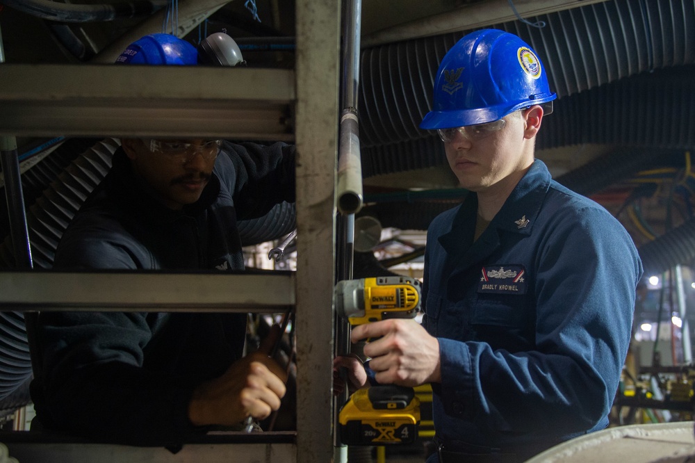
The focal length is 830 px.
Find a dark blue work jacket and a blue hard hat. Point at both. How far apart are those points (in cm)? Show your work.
Dark blue work jacket: at (529, 316), depth: about 152.5 cm
Blue hard hat: at (486, 80), depth: about 164.2 cm
Gap in the image plane: about 45.5 cm
Depth gap = 164.2 - 152.5 = 11.7 cm
Straight-line distance = sqrt(gap in the image plane^2 + depth gap^2) = sqrt(45.5^2 + 11.7^2) = 47.0 cm
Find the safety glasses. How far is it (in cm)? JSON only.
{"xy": [184, 149], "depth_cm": 156.5}
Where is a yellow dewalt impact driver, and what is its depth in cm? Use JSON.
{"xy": [380, 400], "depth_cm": 142.1}
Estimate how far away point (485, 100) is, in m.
1.644
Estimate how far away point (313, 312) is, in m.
1.185
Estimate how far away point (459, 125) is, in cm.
164.5
